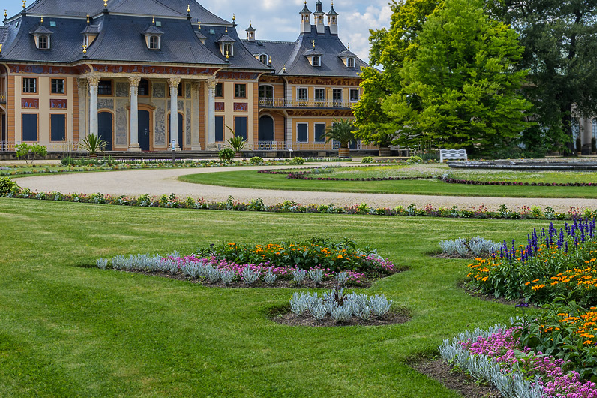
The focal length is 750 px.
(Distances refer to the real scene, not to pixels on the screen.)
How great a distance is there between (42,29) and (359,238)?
183 feet

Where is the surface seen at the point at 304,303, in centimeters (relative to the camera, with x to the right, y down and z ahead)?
(6, 101, 727)

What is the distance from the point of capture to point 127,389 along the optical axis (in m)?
5.37

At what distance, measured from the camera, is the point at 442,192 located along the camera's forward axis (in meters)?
21.3

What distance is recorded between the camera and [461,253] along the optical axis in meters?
10.1

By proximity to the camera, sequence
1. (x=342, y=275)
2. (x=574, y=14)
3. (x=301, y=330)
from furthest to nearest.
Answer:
1. (x=574, y=14)
2. (x=342, y=275)
3. (x=301, y=330)

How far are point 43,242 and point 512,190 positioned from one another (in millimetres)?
13660

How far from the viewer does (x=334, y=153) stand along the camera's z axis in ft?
217

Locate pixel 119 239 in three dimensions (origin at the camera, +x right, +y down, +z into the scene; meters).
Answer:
(-2.87, 0.64, 12.39)

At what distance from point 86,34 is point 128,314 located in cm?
5807

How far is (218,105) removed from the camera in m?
66.2

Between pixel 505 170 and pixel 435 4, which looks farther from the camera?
pixel 435 4

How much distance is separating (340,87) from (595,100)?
28.8 metres

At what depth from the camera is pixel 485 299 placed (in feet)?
24.8

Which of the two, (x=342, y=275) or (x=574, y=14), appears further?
(x=574, y=14)

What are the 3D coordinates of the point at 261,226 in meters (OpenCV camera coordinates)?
(-0.66, 0.50, 13.87)

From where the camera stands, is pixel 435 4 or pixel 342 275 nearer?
pixel 342 275

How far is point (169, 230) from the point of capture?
13616mm

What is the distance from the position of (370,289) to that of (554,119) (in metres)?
42.0

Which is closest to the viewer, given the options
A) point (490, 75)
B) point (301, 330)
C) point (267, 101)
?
point (301, 330)

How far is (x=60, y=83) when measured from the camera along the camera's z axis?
61.4m

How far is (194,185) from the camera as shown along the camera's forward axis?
2675 centimetres

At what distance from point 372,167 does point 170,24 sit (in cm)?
3236
